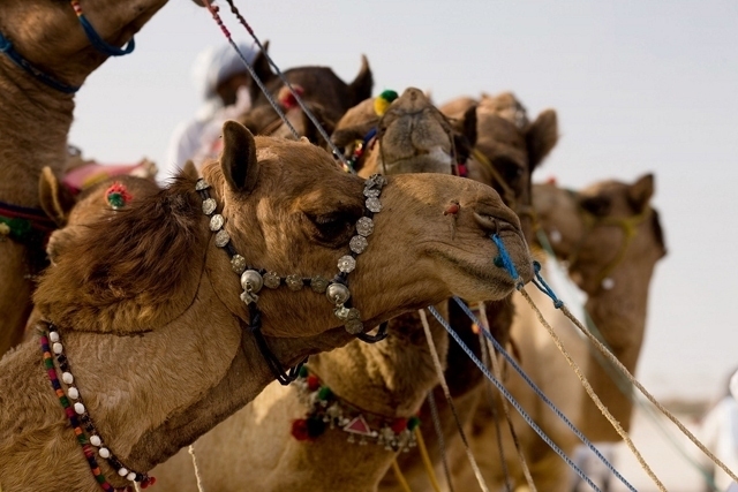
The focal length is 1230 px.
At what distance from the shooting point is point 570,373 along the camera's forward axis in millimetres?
8094

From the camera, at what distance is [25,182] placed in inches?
168

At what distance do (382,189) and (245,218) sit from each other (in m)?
0.35

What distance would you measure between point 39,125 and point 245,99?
276cm

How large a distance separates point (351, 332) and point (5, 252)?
1.59 metres

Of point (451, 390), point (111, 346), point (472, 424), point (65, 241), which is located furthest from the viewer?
point (472, 424)

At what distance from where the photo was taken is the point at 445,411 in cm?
529

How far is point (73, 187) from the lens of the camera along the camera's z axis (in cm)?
466

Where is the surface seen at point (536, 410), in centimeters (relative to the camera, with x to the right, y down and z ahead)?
(107, 105, 783)

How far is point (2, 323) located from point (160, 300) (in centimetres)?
139

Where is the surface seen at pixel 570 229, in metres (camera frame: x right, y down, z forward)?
(1.41, -0.11, 8.62)

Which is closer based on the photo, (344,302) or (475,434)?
(344,302)

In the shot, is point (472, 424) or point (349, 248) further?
point (472, 424)

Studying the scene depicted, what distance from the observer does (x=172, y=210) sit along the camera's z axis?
3.04 m

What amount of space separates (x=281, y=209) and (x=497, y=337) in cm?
241

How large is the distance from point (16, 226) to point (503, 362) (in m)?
2.61

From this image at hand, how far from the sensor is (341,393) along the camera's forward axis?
4.25 m

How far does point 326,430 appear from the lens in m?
4.20

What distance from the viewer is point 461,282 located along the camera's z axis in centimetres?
291

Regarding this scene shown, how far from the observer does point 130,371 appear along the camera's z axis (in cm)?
288

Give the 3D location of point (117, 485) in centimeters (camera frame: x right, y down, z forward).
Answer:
(-59, 56, 289)

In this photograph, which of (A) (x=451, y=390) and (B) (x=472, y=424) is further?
(B) (x=472, y=424)

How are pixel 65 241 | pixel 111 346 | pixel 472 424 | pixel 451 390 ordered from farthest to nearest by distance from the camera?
pixel 472 424
pixel 451 390
pixel 65 241
pixel 111 346
